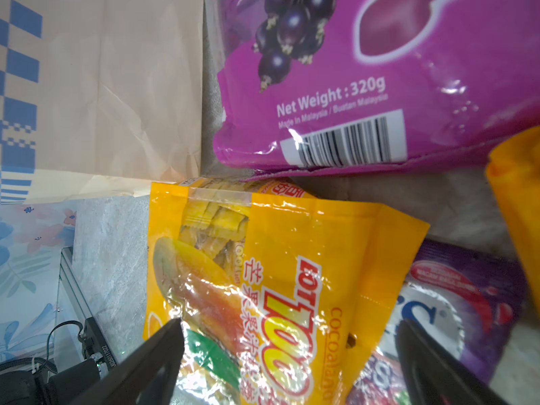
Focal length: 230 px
Would the purple grape packet at (398, 80) be in the half of this photo touching the neighbouring image if the neighbour went on the left?

no

A mislabeled point sits on the yellow mango packet at (281, 267) although it was supposed to mark the purple grape packet at (398, 80). Is the mistake an offset to the right or left?

left

If you swept your eyes up from the bottom edge of the picture, which of the purple grape packet at (398, 80) or the yellow mango packet at (281, 267) would you come to first?

the yellow mango packet

